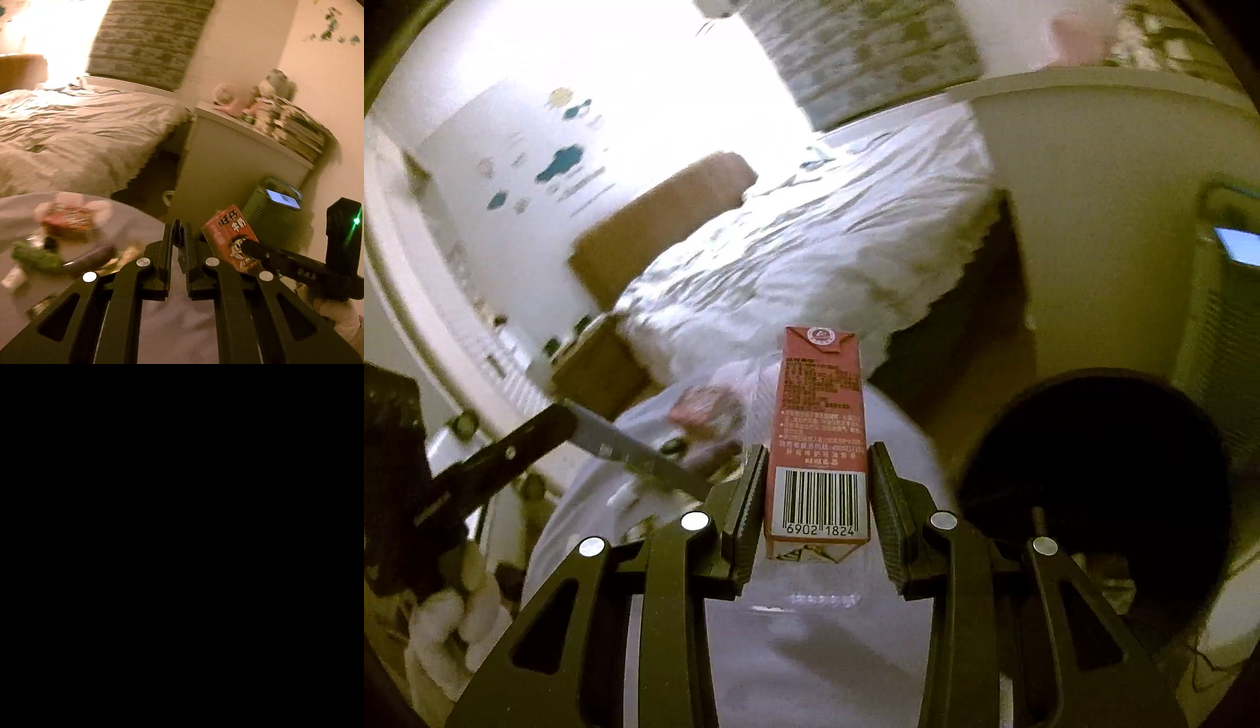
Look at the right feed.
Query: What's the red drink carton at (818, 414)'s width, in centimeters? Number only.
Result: 3
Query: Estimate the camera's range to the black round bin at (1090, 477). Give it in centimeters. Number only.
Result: 29
